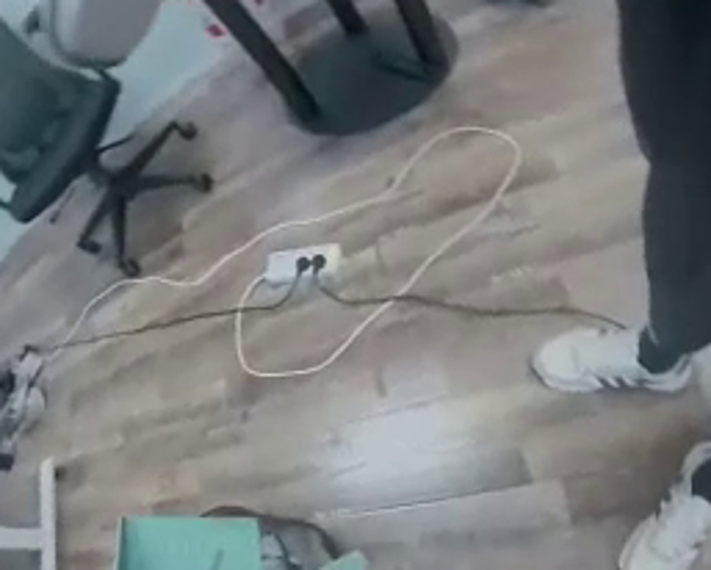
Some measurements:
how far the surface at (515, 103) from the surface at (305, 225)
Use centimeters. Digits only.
63.7
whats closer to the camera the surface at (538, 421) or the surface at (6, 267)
surface at (538, 421)
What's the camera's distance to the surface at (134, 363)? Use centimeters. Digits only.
119.8
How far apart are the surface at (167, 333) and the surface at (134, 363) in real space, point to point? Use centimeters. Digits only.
16.2
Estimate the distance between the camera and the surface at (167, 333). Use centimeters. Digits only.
119.9
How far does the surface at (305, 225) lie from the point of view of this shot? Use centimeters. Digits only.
118.7
